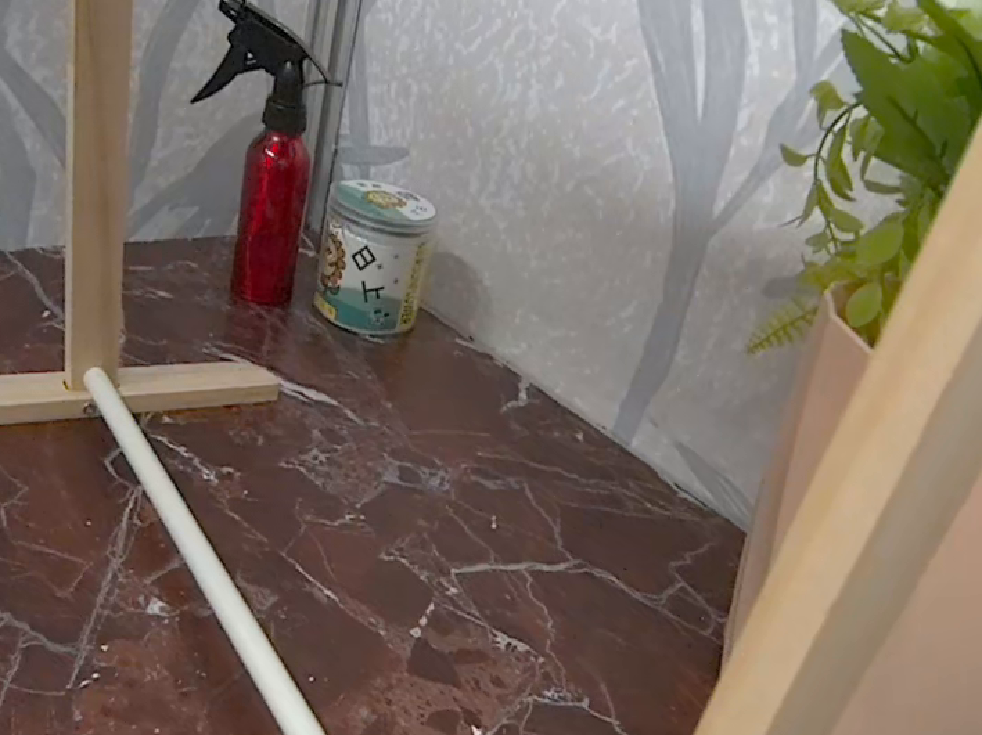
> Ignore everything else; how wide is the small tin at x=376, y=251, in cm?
About 8.0 cm
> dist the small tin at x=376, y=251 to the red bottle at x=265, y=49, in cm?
About 14.5 cm
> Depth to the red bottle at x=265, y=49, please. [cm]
About 63.3 cm
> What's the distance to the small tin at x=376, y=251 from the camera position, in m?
About 0.675 m
